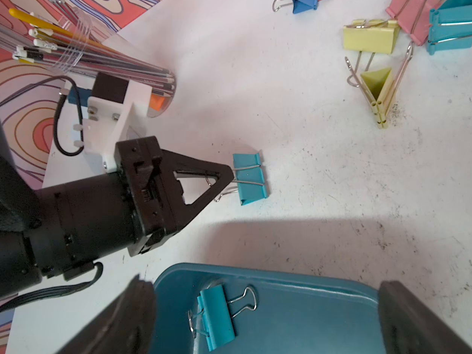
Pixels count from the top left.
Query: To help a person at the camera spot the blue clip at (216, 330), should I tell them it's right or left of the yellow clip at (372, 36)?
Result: Left.
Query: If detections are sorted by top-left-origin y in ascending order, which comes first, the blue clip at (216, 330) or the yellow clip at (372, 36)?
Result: The yellow clip.
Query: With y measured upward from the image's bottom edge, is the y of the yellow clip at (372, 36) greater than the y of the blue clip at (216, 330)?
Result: Yes.
